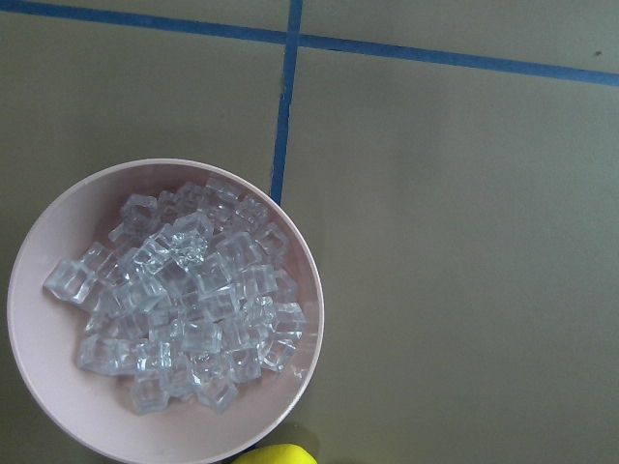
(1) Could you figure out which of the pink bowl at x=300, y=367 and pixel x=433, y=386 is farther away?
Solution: Pixel x=433, y=386 is farther.
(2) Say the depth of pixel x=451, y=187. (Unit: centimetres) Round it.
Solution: Around 38 cm.
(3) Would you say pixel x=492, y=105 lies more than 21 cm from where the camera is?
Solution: Yes.
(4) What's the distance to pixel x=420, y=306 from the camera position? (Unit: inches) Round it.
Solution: 15 in or so.
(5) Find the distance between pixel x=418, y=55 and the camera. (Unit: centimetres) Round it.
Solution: 38 cm.
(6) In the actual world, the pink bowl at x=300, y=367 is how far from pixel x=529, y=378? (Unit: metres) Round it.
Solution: Somewhere around 0.22 m.
